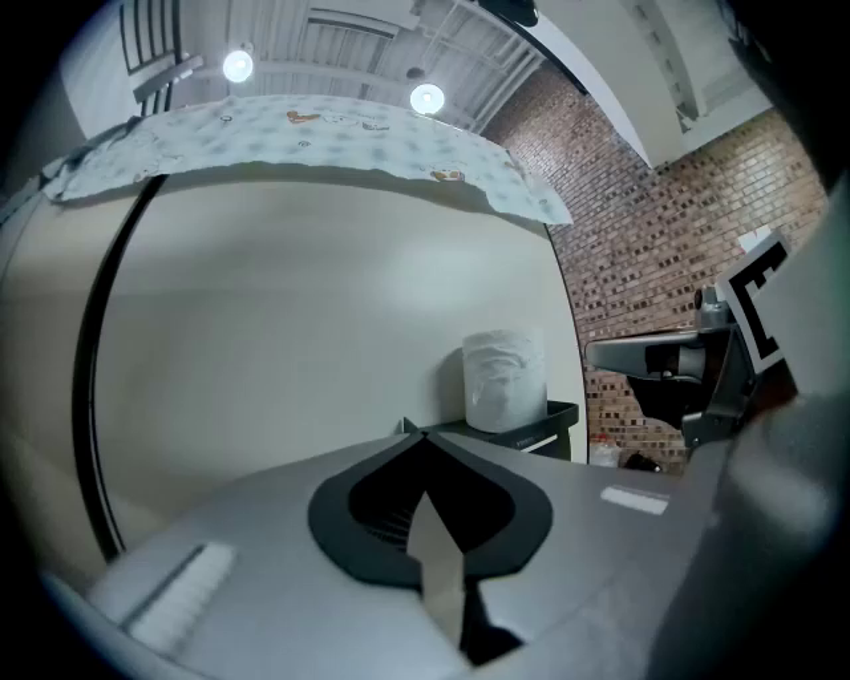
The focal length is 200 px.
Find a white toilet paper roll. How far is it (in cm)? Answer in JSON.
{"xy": [502, 361], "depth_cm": 18.6}
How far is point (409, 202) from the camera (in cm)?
29.8
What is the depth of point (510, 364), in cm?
18.4
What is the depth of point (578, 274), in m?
1.771
